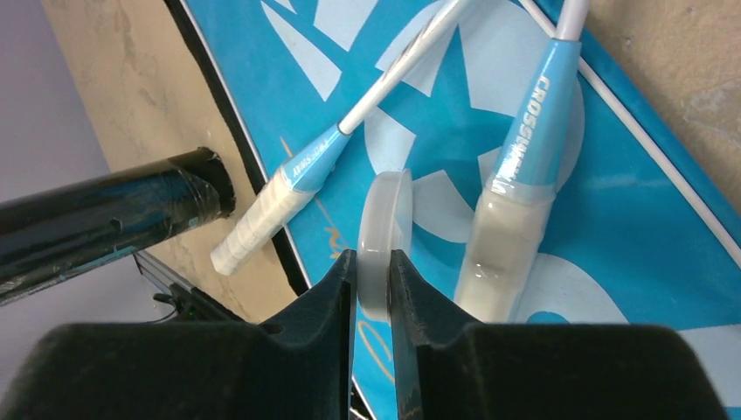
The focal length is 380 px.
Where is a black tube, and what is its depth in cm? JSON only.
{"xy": [75, 227], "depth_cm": 26.0}
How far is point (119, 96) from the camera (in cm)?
45.1
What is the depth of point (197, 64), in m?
0.295
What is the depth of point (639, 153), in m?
0.115
